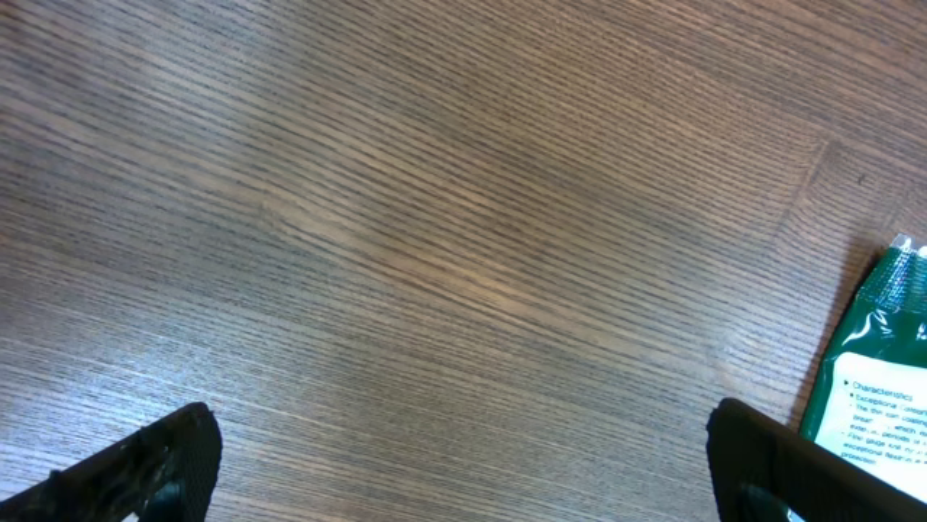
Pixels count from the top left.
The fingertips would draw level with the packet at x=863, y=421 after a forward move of 0.066 m.
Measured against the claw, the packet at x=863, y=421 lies right.
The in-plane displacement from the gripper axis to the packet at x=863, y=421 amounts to 0.156 m right and 0.064 m down.
